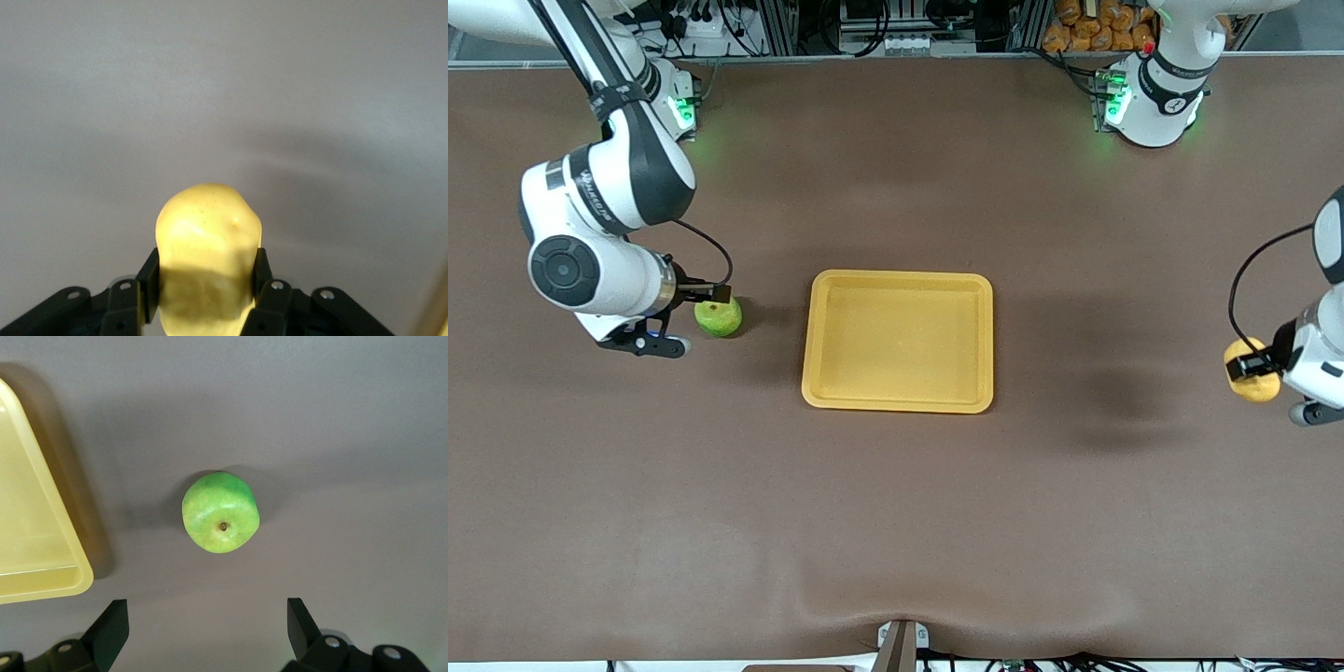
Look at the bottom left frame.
- How do I reposition the tool tip sideways and up or down so it's aimed at the apple at (220, 513)? Answer in centimetres.
- 0.7 centimeters to the right, 4.1 centimeters up
- how far is the apple at (220, 513) in front of gripper along the direction its pointing
Answer in centimetres.
- Around 9.5 centimeters
- Need the left-right offset of the tray at (42, 577) wrt the fingertips. Answer in centimetres.
- 22.5 centimeters to the left
